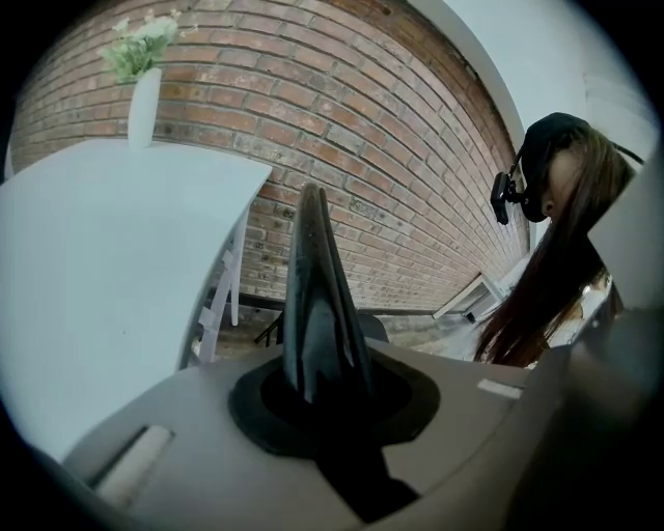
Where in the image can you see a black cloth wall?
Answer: black cloth wall not found
